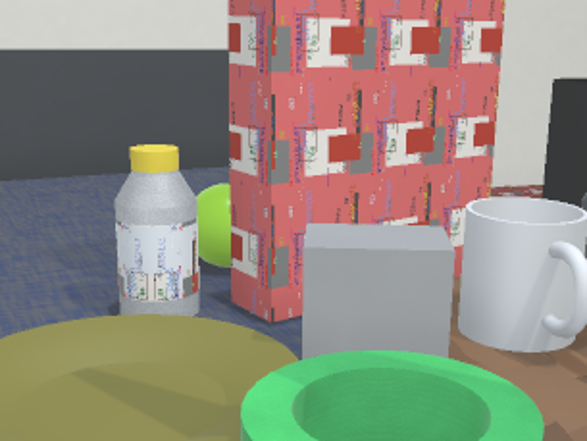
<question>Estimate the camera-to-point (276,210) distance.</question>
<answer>52.3 centimeters</answer>
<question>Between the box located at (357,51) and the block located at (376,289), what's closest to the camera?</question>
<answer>the block</answer>
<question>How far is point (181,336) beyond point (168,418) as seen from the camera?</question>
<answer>8.1 centimeters</answer>
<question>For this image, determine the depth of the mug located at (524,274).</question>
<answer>48.4 centimeters</answer>
